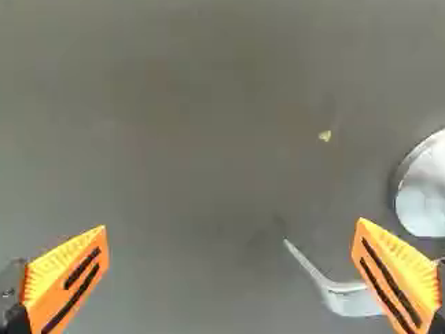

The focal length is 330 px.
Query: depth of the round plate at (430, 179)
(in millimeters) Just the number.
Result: 201
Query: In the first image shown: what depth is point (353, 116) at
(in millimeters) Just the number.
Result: 196
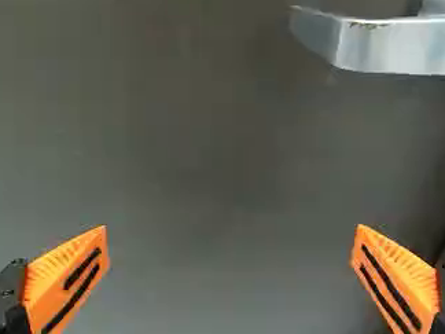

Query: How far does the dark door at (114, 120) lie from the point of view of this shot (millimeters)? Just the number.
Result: 248
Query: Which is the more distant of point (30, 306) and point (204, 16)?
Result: point (204, 16)
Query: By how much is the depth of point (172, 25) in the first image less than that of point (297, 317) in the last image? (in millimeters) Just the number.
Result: 233
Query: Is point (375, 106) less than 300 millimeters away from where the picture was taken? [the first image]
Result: Yes.
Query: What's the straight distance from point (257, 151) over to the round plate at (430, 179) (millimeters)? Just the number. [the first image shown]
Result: 108
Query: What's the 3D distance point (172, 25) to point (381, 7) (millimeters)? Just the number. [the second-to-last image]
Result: 111
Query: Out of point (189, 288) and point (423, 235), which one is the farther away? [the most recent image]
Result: point (189, 288)
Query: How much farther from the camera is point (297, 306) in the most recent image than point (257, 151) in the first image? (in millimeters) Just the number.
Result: 186
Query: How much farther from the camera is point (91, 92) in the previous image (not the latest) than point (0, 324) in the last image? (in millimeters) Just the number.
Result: 83
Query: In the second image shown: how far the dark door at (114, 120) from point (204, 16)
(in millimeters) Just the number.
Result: 102
